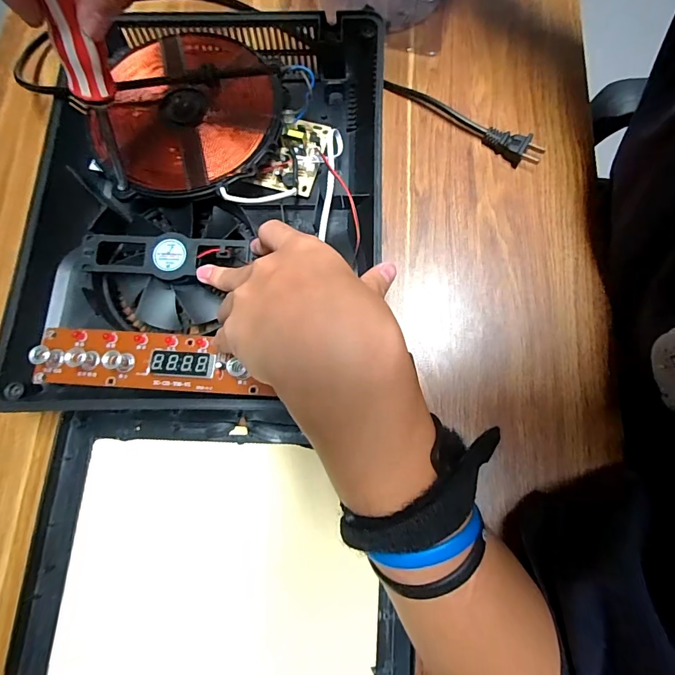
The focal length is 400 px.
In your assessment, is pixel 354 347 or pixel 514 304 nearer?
pixel 354 347

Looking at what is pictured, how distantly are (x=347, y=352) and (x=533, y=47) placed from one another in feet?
1.38

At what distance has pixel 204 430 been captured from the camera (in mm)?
326

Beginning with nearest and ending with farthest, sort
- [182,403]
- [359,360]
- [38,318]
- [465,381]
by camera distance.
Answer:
[359,360], [182,403], [465,381], [38,318]

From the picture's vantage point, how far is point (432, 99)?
0.36m

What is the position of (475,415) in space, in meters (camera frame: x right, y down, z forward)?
(0.112, 0.062, 0.312)

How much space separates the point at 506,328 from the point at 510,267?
0.06 m

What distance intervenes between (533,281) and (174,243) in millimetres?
295

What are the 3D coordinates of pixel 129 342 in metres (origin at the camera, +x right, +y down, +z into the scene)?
(-0.146, 0.003, 0.303)

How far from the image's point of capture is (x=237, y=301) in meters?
0.21

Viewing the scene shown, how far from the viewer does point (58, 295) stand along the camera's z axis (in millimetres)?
340

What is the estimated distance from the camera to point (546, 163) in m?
0.35

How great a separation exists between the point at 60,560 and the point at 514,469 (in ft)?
1.14

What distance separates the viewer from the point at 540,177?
0.35 m

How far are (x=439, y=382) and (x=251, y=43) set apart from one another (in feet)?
1.15

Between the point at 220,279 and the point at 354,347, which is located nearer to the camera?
the point at 354,347

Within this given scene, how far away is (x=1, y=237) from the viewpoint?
0.39 meters

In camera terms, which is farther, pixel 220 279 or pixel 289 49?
pixel 289 49

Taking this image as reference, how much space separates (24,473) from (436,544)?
1.093ft

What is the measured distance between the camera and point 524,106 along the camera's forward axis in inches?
14.15

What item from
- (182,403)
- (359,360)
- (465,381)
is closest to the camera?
(359,360)

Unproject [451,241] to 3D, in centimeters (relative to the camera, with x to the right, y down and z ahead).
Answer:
(10.2, -8.6, 34.2)

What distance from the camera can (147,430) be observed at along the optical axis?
13.14 inches
